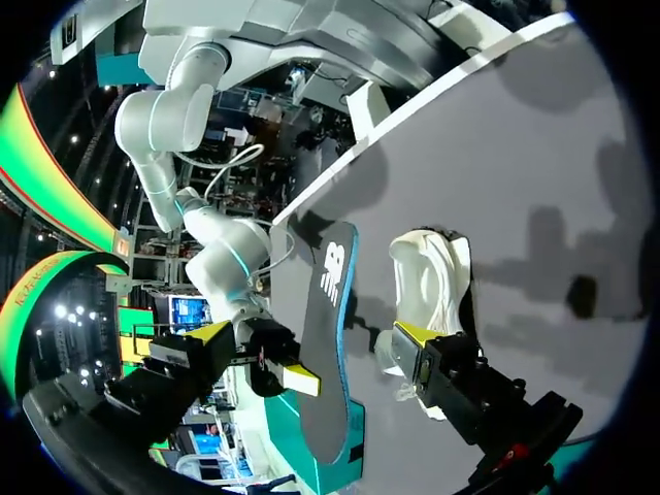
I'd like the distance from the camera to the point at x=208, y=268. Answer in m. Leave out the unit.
0.358
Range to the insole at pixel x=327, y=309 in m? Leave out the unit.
0.186
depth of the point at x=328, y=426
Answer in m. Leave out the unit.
0.151
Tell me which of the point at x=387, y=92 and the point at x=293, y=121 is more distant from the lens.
point at x=293, y=121
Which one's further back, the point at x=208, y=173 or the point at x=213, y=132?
point at x=213, y=132
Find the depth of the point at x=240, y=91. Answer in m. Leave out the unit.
1.496
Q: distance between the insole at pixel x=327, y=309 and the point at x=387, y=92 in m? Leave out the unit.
0.937
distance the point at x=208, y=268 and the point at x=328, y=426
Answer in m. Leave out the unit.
0.321
